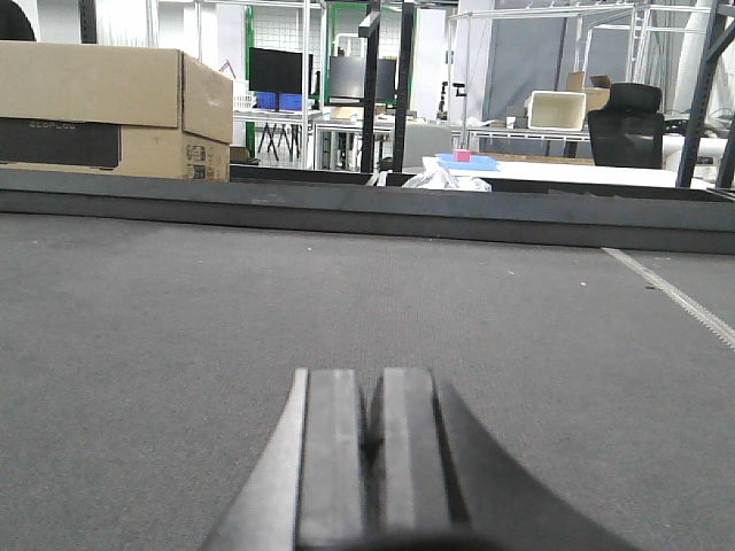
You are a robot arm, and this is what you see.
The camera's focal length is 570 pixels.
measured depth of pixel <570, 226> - 37.2 inches
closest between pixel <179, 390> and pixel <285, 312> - Pixel <179, 390>
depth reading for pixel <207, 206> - 38.4 inches
